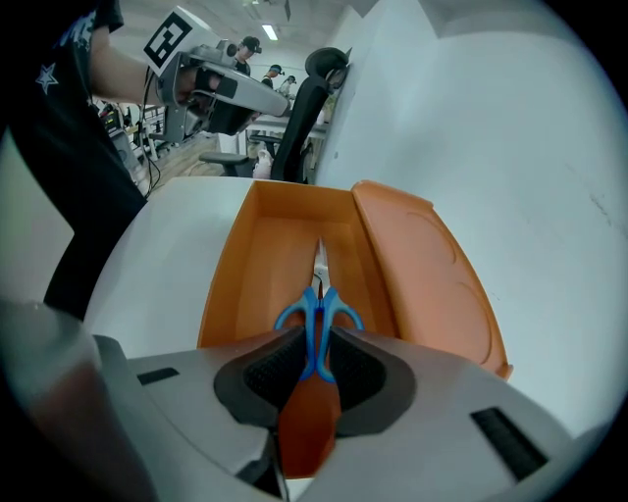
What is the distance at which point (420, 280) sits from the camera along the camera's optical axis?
0.14 m

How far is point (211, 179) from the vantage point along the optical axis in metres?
0.28

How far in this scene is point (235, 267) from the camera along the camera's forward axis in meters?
0.14

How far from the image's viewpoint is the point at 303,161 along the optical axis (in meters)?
0.81

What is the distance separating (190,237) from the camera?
194 mm

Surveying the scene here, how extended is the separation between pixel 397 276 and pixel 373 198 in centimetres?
12.4

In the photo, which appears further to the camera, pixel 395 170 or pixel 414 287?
pixel 395 170

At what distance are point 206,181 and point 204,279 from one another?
0.25 m

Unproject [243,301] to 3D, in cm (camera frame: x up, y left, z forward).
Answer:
(-5.6, 7.9, 15.2)

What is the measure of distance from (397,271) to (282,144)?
788 mm

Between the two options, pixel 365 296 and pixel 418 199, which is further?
pixel 418 199

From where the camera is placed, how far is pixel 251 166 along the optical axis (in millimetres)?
861

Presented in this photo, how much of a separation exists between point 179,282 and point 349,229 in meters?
0.26

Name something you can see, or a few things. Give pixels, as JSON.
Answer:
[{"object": "scissors", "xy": [316, 317]}]

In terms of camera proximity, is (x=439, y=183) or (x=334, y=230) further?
(x=439, y=183)

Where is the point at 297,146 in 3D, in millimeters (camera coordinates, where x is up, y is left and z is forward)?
(574, 91, 711)

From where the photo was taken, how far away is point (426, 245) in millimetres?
169

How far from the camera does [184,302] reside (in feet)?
0.46
